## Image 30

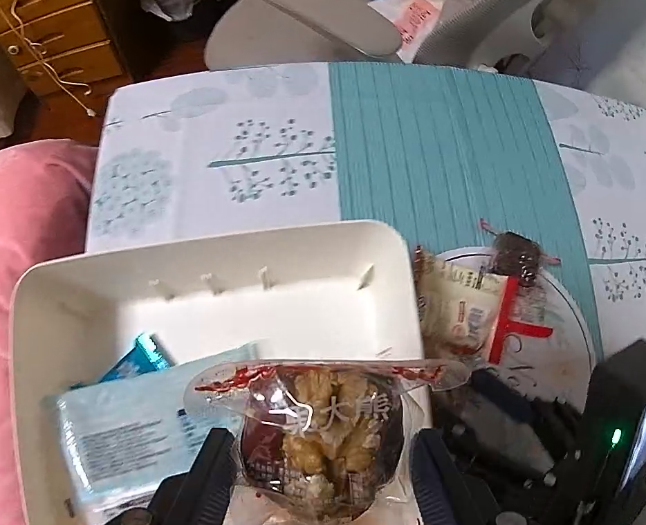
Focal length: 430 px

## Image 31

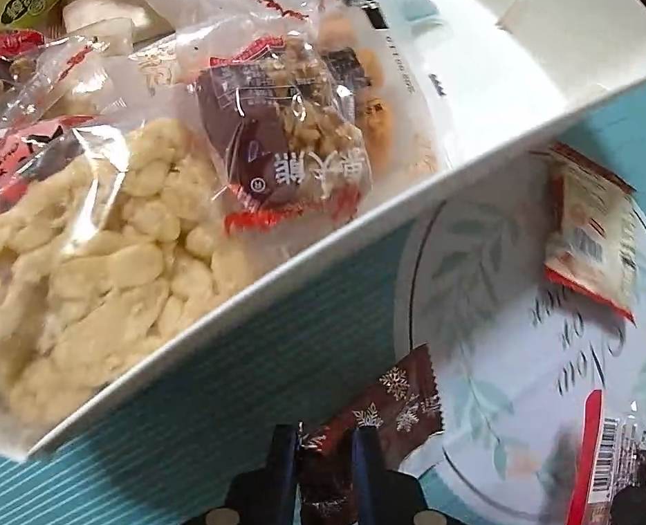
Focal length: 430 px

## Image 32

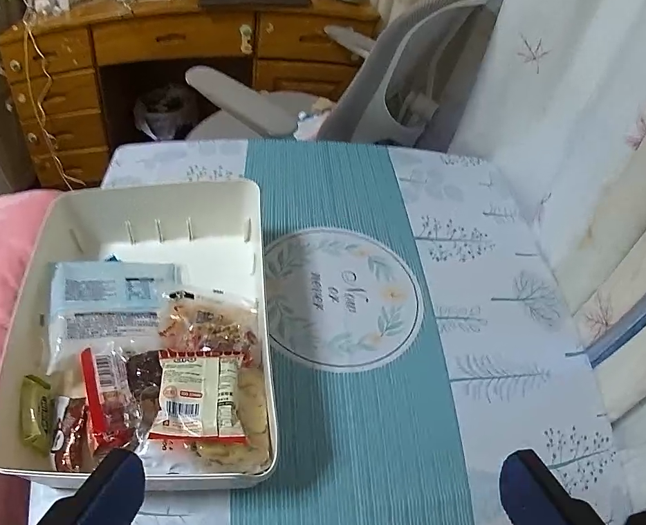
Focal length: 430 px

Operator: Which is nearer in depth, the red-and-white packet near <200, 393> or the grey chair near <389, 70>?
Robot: The red-and-white packet.
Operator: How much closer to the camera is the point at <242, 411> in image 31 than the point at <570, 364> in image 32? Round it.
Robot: 31 centimeters.
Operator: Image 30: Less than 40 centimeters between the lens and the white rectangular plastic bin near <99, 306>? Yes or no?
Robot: Yes.
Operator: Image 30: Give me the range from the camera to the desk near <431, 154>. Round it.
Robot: 35 centimeters.
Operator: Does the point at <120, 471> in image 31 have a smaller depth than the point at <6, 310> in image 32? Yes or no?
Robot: Yes.
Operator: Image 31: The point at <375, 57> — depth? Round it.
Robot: 13 centimeters.
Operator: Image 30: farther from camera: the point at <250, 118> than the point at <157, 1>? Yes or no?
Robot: No.
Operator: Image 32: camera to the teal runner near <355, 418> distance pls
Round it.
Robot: 38 centimeters.
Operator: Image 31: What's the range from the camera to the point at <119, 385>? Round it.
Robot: 7 centimeters.
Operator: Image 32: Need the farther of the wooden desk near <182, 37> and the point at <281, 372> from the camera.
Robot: The wooden desk near <182, 37>.
